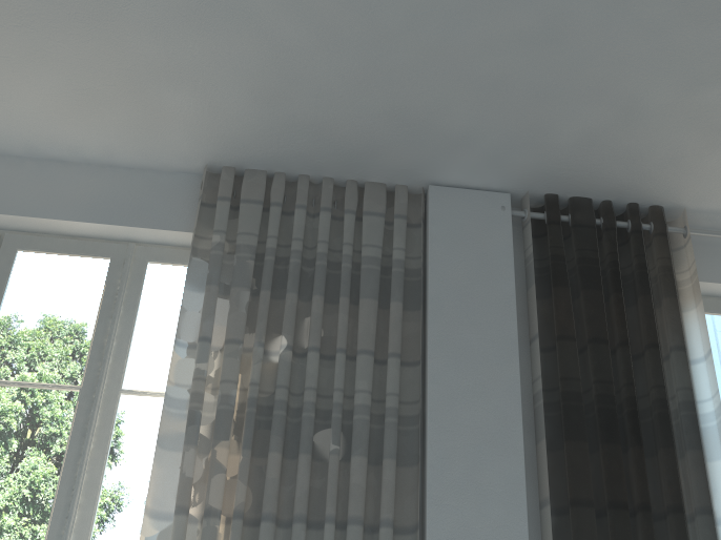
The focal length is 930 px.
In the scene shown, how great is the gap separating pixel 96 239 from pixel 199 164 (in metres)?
0.54

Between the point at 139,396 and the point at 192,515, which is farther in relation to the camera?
the point at 139,396

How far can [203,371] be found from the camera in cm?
360

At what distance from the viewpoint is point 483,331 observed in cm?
379

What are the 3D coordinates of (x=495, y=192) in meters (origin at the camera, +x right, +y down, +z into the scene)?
(0.61, -0.35, 4.18)

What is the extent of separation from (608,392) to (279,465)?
1.33 m

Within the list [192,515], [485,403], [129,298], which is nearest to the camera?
[192,515]

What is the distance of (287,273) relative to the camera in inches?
155

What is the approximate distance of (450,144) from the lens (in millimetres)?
3945

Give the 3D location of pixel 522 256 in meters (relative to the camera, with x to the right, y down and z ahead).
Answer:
(0.73, -0.06, 4.16)

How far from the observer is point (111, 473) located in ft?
11.7

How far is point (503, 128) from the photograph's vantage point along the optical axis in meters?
3.84

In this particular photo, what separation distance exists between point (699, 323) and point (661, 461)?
0.73 m

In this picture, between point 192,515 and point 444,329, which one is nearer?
point 192,515

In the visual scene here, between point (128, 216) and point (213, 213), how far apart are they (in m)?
0.36

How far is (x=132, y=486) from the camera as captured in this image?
3.55m

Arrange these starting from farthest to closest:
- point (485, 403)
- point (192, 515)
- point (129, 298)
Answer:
point (129, 298)
point (485, 403)
point (192, 515)

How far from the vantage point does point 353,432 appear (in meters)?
3.53

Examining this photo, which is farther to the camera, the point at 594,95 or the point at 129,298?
the point at 129,298

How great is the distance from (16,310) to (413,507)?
1793 millimetres

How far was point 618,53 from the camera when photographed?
3448 mm

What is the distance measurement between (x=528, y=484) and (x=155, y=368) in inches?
60.9

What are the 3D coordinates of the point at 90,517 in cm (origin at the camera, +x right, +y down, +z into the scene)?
(-97, 89, 347)
